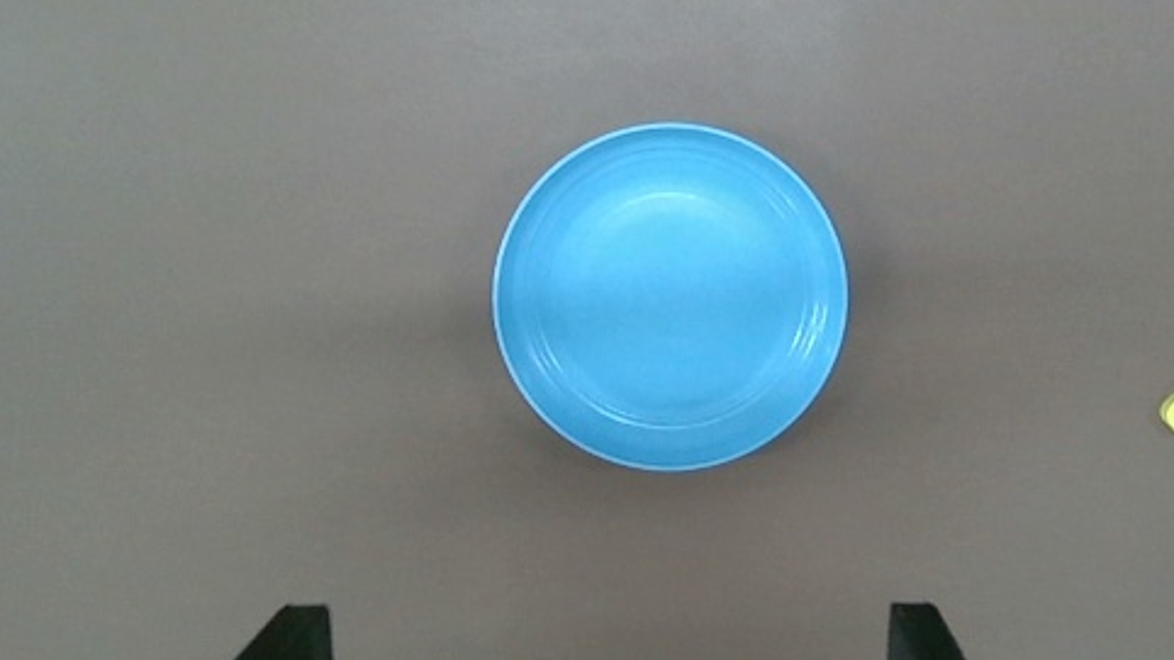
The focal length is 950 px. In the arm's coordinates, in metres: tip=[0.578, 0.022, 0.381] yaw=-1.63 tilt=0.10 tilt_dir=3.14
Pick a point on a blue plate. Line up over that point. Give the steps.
Blue plate: pixel (668, 283)
Spot straight below the gripper: (650, 251)
Gap right in the image ~ 0.010 m
Gap up in the image ~ -0.018 m
Image right, in the arm's axes = (cos(yaw), sin(yaw)) = (cos(-1.63), sin(-1.63)) = (-0.059, -0.998)
Image up, in the arm's axes = (-sin(yaw), cos(yaw)) = (0.998, -0.059)
Move = gap right * image right + gap up * image up = 0.010 * (-0.059, -0.998) + (-0.018) * (0.998, -0.059) = (-0.019, -0.009) m
Goal = tip + move = (0.578, 0.022) + (-0.019, -0.009) = (0.559, 0.013) m
Length of the move = sqrt((-0.019)**2 + (-0.009)**2) = 0.021 m
Lined up to begin with (within 0.02 m)? 0.021 >= 0.02, so no
